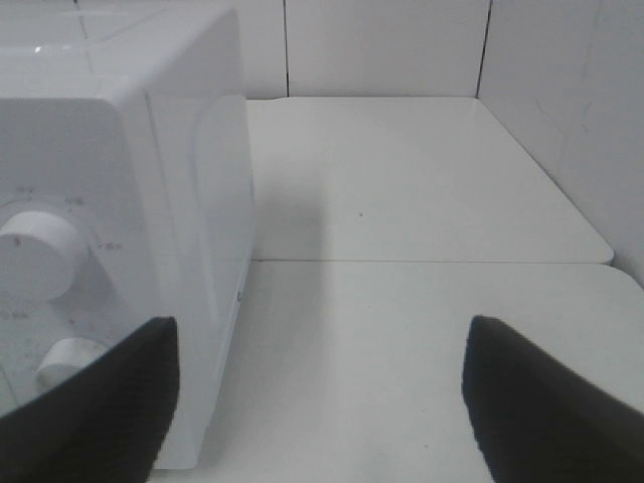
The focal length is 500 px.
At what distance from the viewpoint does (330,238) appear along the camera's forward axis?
1.872 ft

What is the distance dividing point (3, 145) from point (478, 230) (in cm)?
49.4

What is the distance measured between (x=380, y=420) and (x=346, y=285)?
0.158 metres

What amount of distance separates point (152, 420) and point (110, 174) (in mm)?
134

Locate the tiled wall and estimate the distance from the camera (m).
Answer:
(382, 45), 0.970 m

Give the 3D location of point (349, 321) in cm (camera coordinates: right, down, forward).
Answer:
(2.5, 9.0, 45.3)

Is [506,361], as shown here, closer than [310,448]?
Yes

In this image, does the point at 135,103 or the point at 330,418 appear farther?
the point at 330,418

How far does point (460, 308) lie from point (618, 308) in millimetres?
148

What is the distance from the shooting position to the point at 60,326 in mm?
250

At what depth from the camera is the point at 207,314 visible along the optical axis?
327 mm

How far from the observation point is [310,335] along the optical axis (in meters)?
0.438

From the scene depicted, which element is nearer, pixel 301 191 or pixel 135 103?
pixel 135 103

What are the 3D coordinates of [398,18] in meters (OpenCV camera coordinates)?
(0.145, -0.380, 0.945)

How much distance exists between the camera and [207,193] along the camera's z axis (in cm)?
32.9

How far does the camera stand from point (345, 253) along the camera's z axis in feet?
1.795

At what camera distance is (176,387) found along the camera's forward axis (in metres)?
0.119

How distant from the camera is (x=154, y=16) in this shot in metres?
0.359
